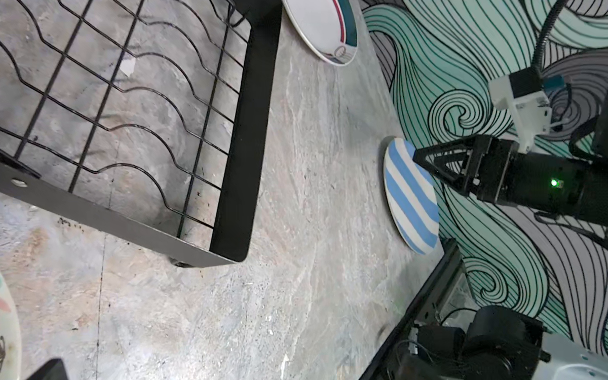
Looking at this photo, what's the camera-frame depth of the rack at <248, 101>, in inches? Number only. 13.3
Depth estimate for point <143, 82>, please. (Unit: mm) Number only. 282
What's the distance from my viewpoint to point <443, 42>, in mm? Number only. 732
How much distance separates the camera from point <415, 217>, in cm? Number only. 68.3
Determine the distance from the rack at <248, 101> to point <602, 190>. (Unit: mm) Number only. 341
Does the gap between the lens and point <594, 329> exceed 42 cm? yes
